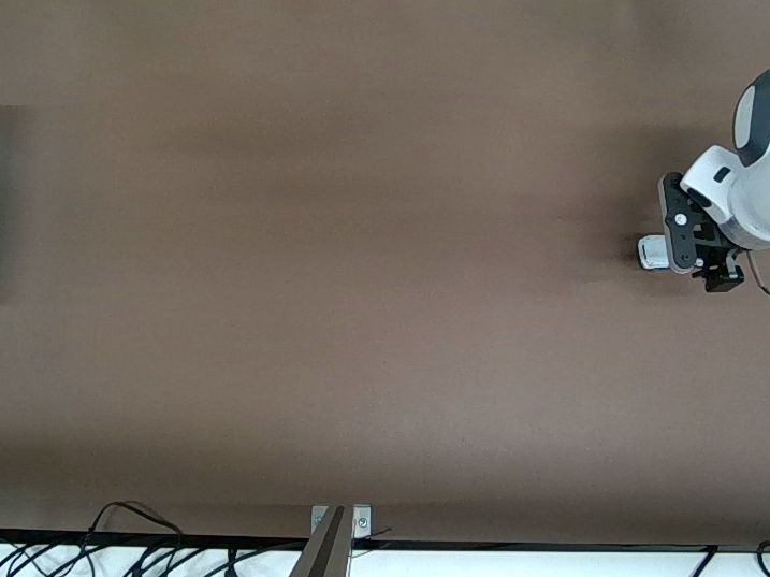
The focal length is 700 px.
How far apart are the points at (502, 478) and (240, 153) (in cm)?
62.9
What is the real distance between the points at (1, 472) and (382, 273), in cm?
60.6
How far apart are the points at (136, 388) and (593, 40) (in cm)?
92.5
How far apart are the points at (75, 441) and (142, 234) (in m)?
0.310
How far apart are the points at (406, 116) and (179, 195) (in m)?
0.388
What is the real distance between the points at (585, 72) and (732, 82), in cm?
24.3
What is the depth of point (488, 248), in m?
1.085
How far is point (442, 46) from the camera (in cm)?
119.2
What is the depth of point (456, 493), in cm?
97.2
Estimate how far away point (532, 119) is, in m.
1.151
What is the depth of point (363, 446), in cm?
99.2
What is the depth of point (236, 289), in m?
1.064
